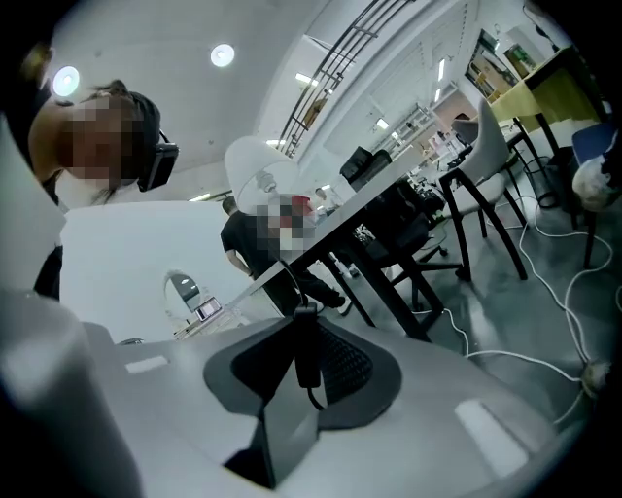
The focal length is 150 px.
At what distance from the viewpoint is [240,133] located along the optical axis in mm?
4010

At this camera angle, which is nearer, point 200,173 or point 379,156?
point 379,156

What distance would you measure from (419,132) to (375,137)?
1990 mm

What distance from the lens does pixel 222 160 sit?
4.616 meters

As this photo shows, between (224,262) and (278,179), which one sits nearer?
(278,179)

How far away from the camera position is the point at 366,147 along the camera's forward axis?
3.767 meters

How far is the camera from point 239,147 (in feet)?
1.108

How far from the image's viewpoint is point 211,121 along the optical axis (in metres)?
3.088

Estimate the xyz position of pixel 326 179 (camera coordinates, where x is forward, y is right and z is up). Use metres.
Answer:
(4.865, 0.612, 2.314)

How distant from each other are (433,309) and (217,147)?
6.299 metres

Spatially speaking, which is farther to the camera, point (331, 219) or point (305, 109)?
point (305, 109)

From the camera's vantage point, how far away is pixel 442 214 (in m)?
1.385

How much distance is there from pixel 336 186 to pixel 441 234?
1349 millimetres

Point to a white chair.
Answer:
[486, 166]

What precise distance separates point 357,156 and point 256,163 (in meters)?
1.075

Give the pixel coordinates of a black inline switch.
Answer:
(303, 343)

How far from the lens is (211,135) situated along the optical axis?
3.522 m

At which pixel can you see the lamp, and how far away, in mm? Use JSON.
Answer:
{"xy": [258, 170], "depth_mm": 305}

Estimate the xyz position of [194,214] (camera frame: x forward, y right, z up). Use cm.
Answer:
(201.4, -183.1, 50.7)

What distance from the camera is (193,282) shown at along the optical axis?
1656 millimetres
